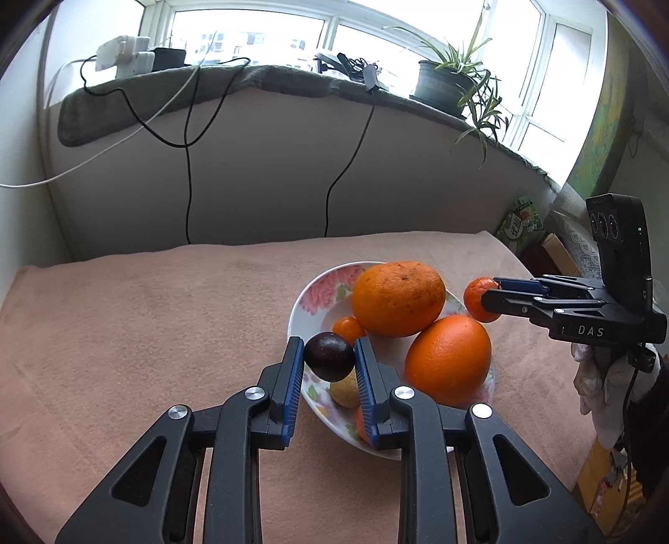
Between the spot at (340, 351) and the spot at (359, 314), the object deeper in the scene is the spot at (359, 314).
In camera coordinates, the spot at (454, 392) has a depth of 0.141m.
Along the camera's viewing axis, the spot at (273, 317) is 0.213m out.
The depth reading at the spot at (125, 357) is 0.149m.
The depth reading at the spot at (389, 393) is 0.081m.
